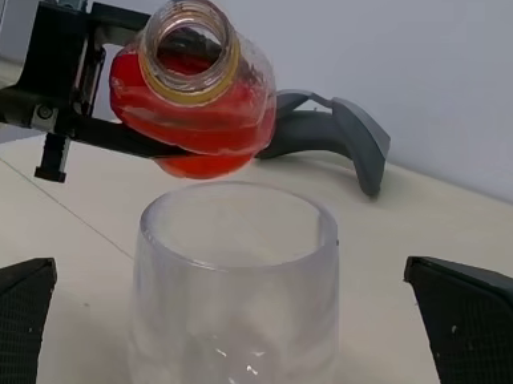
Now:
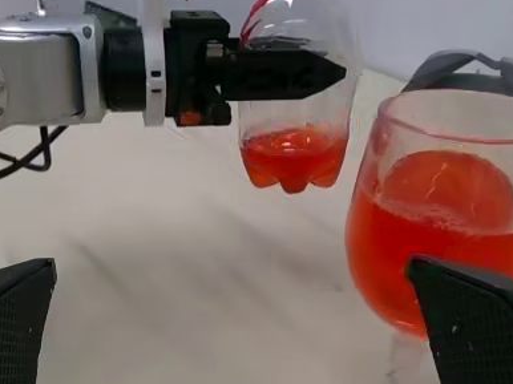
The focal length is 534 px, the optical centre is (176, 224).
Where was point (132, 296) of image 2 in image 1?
hidden
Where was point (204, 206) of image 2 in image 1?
[90, 261]
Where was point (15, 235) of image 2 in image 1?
out of view
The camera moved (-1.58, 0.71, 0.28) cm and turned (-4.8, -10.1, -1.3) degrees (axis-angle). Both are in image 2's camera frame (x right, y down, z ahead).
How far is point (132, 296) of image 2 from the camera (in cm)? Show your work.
Same point in image 1: hidden, so can't triangulate
Depth: about 34.8 cm
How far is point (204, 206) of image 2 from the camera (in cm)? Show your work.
Same point in image 1: (90, 261)
Lens distortion: small
Without the rotation = (90, 261) rotated by (4.8, 10.1, 1.3) degrees = (185, 215)
Shift in x = 185 - 204 = -19 px
Pixels from centre = 185 - 176 = 9 px
Depth = (focal length * move right - pixels from centre * move ahead) / shift = (534 * (-1.58) - 9 * 0.28) / (-19) = (-843.72 - 2.52) / (-19) = -846.24 / (-19) = 44.5 cm
